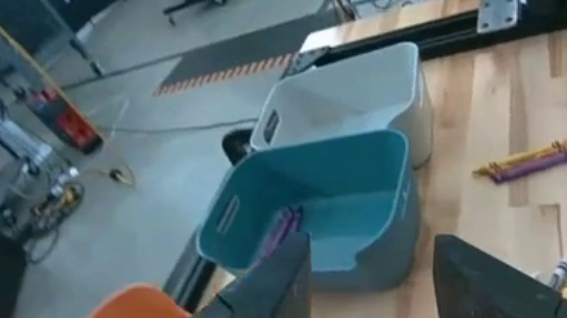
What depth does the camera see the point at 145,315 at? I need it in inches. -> Approximately 16.6 inches.
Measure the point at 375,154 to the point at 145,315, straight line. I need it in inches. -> ~10.1 inches
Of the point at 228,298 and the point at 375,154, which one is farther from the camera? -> Probably the point at 375,154.
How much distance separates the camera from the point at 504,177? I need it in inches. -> The point at 504,177 sits about 17.9 inches away.
